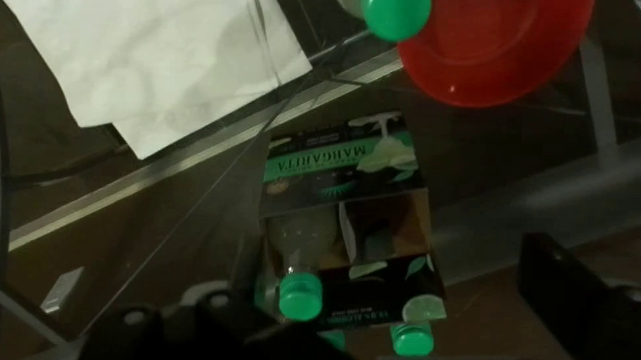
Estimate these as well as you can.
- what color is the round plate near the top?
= the plate is red.
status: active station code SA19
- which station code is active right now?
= the active station code is SA19.
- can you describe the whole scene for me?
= an open margarita carton holding some bottles with green caps sits in the middle of a dim view. a white sheet that looks like a napkin or paper is at the upper left, and a red plate is at the upper right with another green cap beside it. dark gripper parts show along the bottom and right edges.
- More than 0.25 metres between the camera and the black carton at pixel (x=340, y=175)? Yes or no?
= Yes.
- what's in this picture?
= a margarita drink carton with green-capped bottles, along with a red plate and some white paper or cloth on a dark surface.
- Find the depth of the spot at pixel (x=499, y=113). Use m. Leave out the unit.
= 0.757
